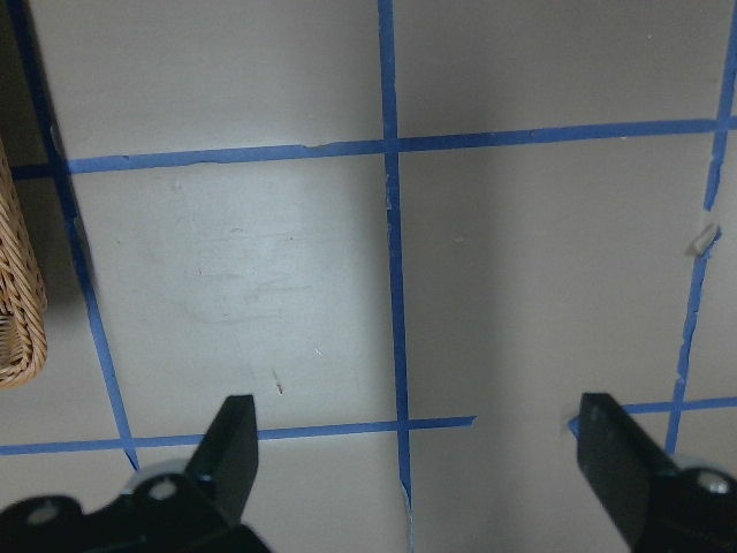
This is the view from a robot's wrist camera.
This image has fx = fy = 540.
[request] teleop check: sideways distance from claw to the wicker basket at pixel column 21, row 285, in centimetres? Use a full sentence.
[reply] Centering the tool tip on the wicker basket at pixel column 21, row 285 calls for a sideways translation of 24.0 centimetres left.
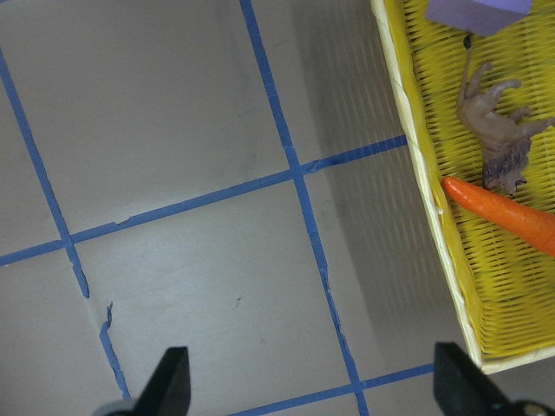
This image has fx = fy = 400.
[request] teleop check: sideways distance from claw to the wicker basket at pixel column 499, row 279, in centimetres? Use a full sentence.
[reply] Centering the tool tip on the wicker basket at pixel column 499, row 279 calls for a sideways translation of 19.8 centimetres right.
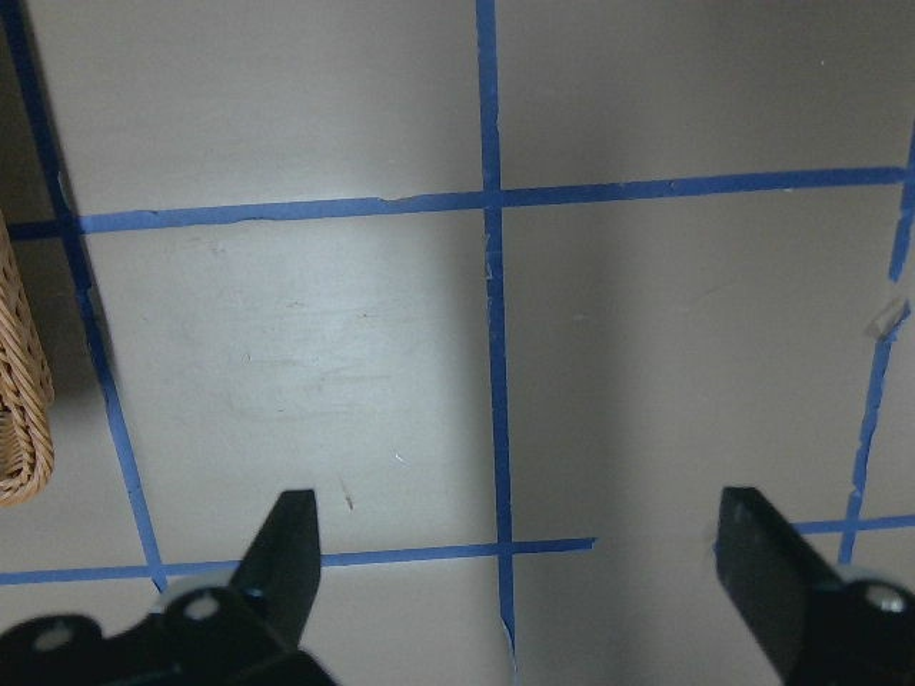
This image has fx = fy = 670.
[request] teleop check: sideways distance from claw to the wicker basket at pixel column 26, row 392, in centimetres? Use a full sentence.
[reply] Centering the tool tip on the wicker basket at pixel column 26, row 392 calls for a sideways translation of 23.7 centimetres left.
